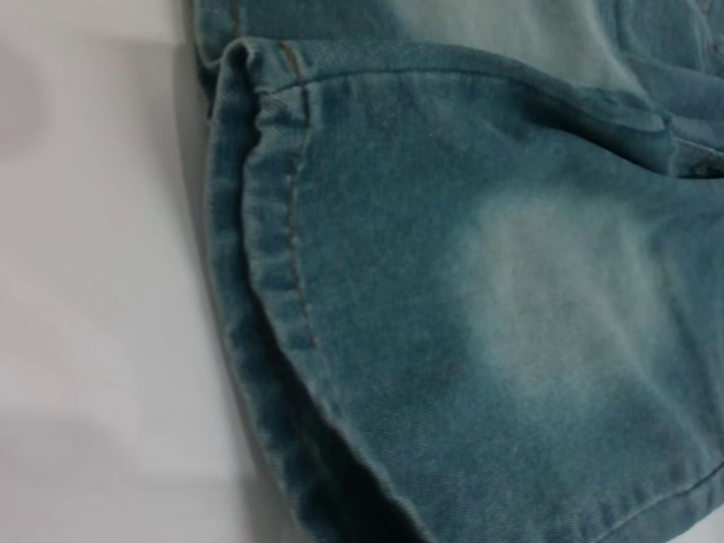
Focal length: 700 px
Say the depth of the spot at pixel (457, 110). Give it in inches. 8.5 inches
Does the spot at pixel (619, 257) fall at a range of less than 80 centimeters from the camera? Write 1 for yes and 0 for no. 1
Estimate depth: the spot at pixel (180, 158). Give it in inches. 7.0 inches
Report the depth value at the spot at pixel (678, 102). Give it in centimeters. 36.1 centimeters
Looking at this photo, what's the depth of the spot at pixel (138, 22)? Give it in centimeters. 17.8 centimeters
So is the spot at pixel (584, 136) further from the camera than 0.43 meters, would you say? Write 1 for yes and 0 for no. 0
